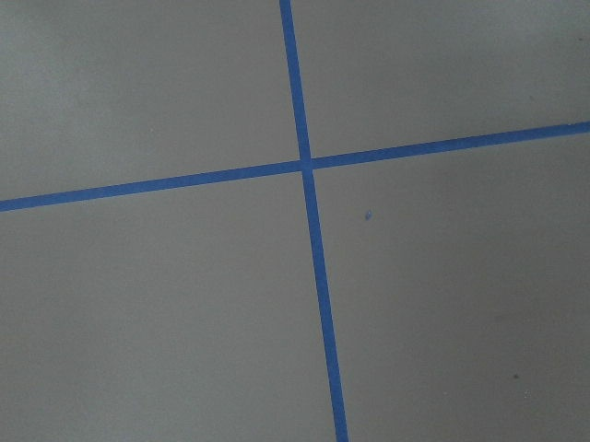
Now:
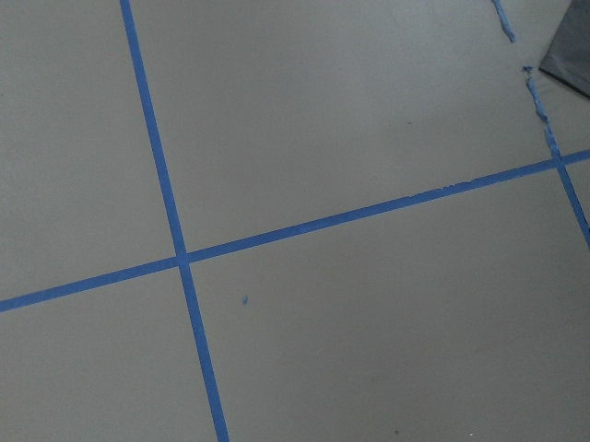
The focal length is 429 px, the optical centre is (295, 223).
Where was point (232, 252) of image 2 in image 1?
[360, 163]
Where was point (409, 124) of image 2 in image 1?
[580, 41]
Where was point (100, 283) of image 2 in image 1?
[222, 178]
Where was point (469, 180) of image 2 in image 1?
out of view
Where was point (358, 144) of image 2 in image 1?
[516, 57]
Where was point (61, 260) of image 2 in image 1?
[185, 149]
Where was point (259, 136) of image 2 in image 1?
[403, 38]
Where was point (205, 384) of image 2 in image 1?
[317, 294]
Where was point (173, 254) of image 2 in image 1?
[297, 158]
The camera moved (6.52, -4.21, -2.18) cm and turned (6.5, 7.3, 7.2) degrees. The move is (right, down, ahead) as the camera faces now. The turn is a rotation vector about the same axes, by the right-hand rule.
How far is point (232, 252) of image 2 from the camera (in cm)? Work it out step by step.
In image 1: (360, 163)
Lens distortion: small
Corrected for the turn = (360, 163) rotated by (-6.5, -7.3, -7.2) degrees = (300, 208)
Disparity in x = 300 - 232 = 68 px
Pixels from centre = 300 - 295 = 5 px
Depth = (focal length * move right - pixels from centre * move ahead) / disparity = (429 * 6.52 - 5 * (-2.18)) / 68 = (2797.08 - (-10.9)) / 68 = 2807.98 / 68 = 41.3 cm
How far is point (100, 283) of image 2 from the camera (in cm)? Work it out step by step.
In image 1: (222, 178)
Lens distortion: small
Corrected for the turn = (222, 178) rotated by (-6.5, -7.3, -7.2) degrees = (163, 239)
Disparity in x = 163 - 100 = 63 px
Pixels from centre = 163 - 295 = -132 px
Depth = (focal length * move right - pixels from centre * move ahead) / disparity = (429 * 6.52 - (-132) * (-2.18)) / 63 = (2797.08 - 287.76) / 63 = 2509.32 / 63 = 39.8 cm
